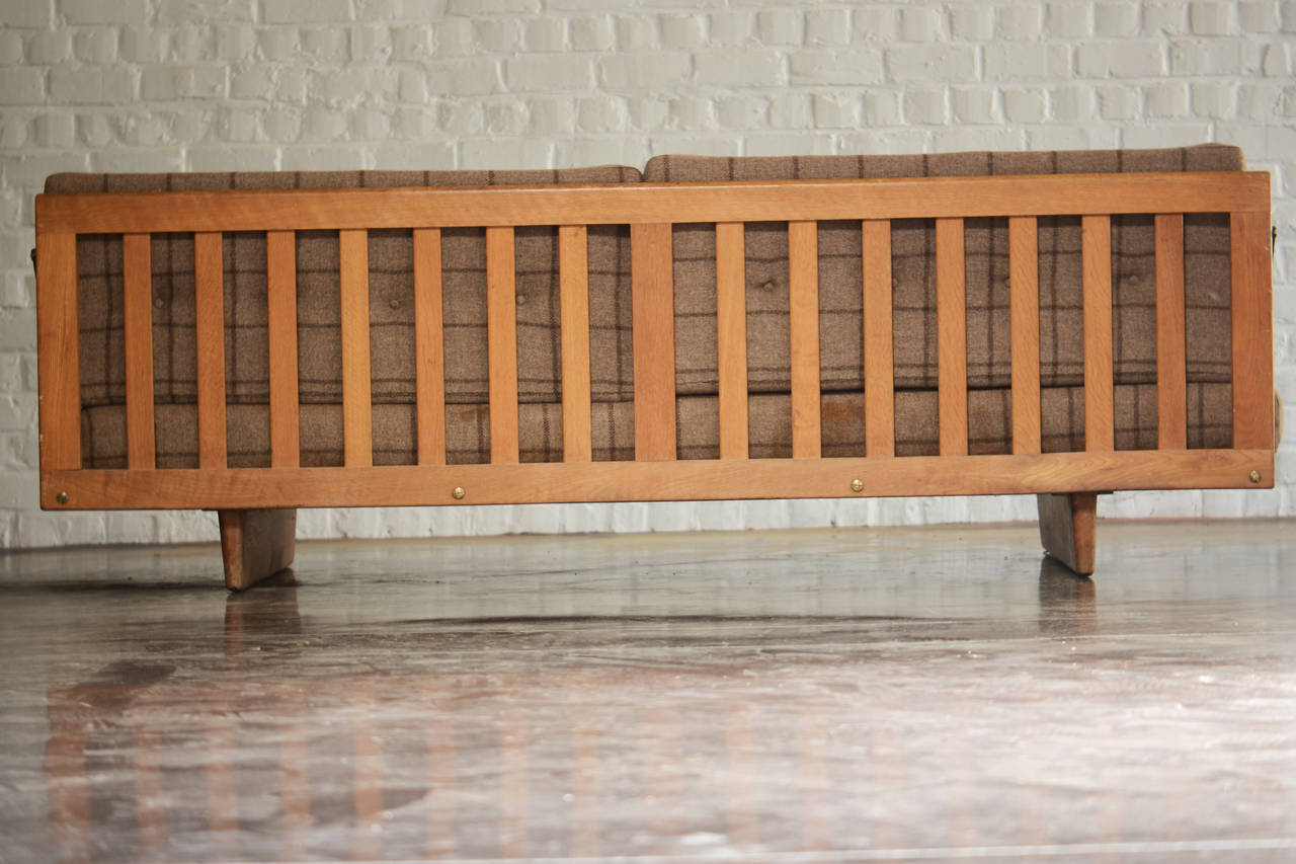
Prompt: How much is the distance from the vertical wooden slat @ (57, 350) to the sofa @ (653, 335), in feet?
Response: 3.3

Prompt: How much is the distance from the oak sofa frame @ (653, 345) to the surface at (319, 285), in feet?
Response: 1.9

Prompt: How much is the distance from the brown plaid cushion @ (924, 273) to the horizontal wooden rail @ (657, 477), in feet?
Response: 1.8

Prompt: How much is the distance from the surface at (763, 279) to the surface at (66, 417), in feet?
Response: 4.0

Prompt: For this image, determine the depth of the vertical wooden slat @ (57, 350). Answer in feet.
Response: 10.8

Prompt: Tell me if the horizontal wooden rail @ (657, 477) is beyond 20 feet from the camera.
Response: Nope

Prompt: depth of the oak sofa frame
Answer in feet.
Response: 10.7

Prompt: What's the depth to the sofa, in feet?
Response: 10.7

